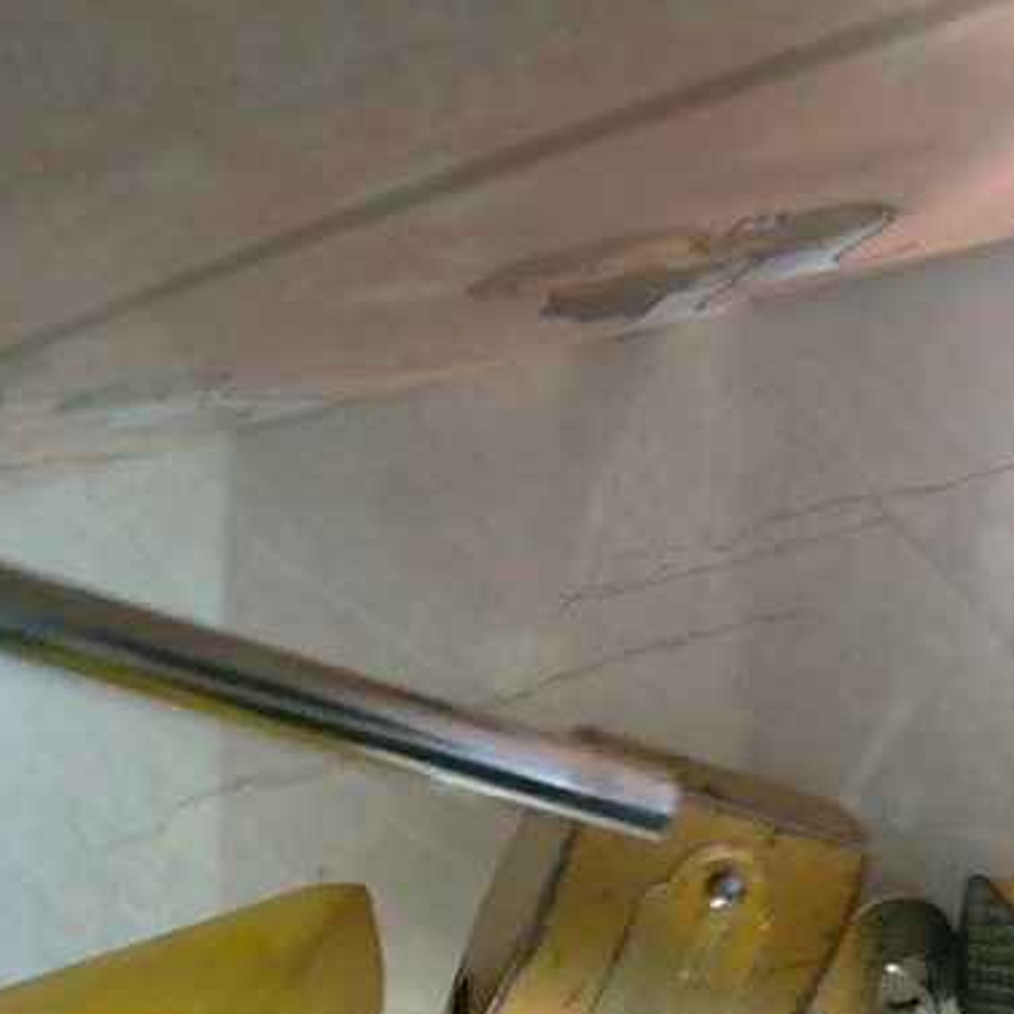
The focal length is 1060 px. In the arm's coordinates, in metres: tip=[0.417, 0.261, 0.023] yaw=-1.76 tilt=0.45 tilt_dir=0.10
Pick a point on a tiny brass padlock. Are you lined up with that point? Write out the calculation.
Tiny brass padlock: at (641, 975)
Where the gripper would land: (671, 940)
Offset right in the image ≈ -0.002 m
Offset up in the image ≈ 0.000 m
Image right, in the arm's axes = (cos(yaw), sin(yaw)) = (cos(-1.76), sin(-1.76)) = (-0.188, -0.982)
Image up, in the arm's axes = (-sin(yaw), cos(yaw)) = (0.982, -0.188)
Move = offset right * image right + offset up * image up = -0.002 * (-0.188, -0.982) + 0.000 * (0.982, -0.188) = (0.000, 0.002) m
Target = tip + move = (0.417, 0.261) + (0.000, 0.002) = (0.417, 0.263) m
Distance to move = sqrt(0.000^2 + 0.002^2) = 0.002 m
Lined up (within 0.02 m)? 0.002 < 0.02, so yes
